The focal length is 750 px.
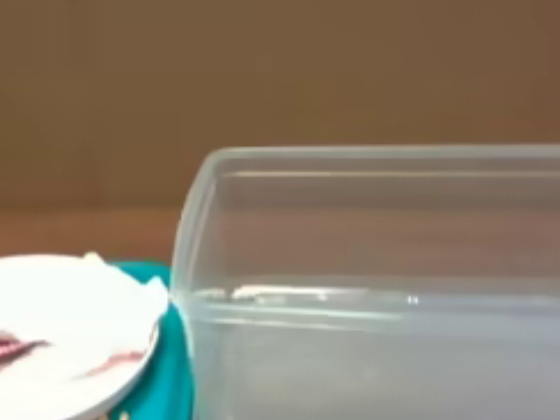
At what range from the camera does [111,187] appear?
63.3cm

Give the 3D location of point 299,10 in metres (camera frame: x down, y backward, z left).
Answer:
(-0.150, -0.575, -0.012)

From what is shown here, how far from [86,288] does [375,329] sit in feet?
0.763

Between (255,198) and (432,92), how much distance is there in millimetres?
204

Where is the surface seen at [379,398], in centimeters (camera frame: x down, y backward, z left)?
(7.8, -32.9, -3.9)

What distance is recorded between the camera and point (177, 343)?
17.79 inches

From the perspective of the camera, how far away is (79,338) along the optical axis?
430 mm

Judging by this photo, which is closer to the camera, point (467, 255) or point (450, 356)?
point (450, 356)

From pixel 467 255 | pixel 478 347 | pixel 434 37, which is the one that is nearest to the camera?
pixel 478 347

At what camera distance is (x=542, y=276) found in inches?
20.44

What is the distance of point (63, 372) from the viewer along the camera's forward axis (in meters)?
0.409

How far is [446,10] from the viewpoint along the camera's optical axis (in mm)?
581

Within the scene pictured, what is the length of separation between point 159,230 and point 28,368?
212mm

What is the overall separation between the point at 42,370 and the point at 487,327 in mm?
237

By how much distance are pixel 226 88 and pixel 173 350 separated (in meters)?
0.238

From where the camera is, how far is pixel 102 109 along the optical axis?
60.2 cm

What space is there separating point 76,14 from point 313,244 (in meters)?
0.260

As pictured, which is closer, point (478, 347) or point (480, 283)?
point (478, 347)

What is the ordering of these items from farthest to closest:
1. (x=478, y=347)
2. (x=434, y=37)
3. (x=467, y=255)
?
(x=434, y=37) > (x=467, y=255) > (x=478, y=347)

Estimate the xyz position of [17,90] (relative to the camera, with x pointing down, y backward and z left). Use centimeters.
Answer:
(-10.0, -59.2, 21.8)

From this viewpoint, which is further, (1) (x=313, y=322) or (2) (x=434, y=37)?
(2) (x=434, y=37)

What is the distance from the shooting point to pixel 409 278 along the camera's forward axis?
515 mm

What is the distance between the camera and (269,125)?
614 millimetres
